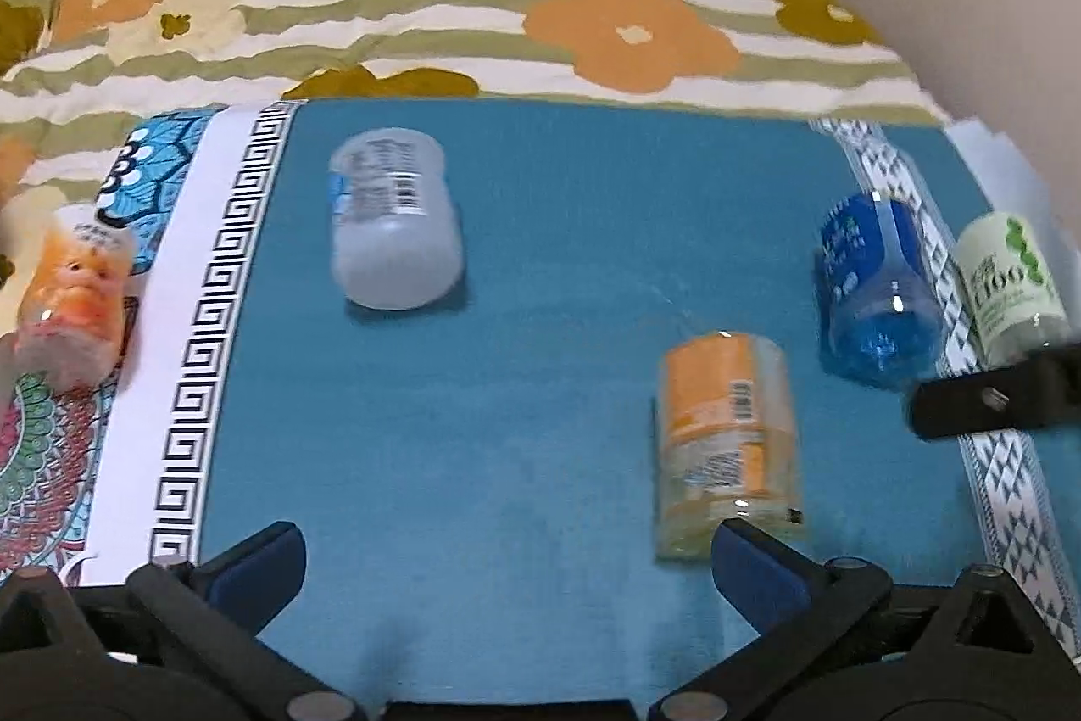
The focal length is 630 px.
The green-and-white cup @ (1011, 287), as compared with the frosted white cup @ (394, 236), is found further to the right in the image.
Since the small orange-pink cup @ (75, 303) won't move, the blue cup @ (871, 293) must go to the left in the image to meet it.
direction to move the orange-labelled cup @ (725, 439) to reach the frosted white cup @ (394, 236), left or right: left
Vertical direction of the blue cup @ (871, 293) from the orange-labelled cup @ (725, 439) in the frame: up
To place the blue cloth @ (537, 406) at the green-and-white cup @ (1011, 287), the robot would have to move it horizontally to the right in the image.
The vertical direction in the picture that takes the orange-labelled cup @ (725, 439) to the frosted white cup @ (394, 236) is up.
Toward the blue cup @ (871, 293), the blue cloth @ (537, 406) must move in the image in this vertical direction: up.
